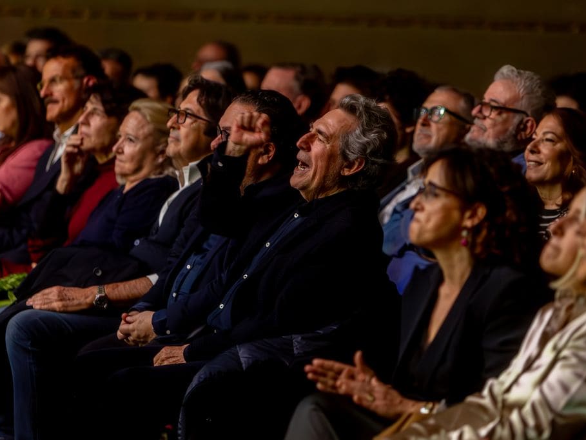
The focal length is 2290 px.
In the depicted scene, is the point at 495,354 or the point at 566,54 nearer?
the point at 495,354

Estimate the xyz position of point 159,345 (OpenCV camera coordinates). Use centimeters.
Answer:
(-44, 42, 760)

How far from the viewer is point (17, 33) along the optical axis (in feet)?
54.2

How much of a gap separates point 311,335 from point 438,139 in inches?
108

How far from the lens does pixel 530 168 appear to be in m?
7.71

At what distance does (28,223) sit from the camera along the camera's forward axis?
10.2m

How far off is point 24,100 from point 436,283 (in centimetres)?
547

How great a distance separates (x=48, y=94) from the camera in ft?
35.6

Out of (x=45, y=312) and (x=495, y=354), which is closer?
(x=495, y=354)

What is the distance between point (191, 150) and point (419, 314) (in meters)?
3.02

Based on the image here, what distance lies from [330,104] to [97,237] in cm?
180

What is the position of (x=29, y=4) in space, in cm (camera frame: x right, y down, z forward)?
(-190, -155, 1648)

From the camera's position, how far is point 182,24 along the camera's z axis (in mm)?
16481

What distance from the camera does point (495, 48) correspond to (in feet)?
51.8

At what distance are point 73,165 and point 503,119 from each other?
2036 millimetres

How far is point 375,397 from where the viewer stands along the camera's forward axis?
5665mm

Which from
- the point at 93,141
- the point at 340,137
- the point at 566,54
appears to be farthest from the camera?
the point at 566,54

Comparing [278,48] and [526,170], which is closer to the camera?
[526,170]

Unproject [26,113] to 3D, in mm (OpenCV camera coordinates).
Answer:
(-1297, -518, 11104)

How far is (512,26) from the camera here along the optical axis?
15702 millimetres

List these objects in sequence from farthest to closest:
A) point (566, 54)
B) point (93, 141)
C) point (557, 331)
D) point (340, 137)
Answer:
1. point (566, 54)
2. point (93, 141)
3. point (340, 137)
4. point (557, 331)

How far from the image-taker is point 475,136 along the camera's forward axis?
8.78 meters

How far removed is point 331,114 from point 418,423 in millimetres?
2330
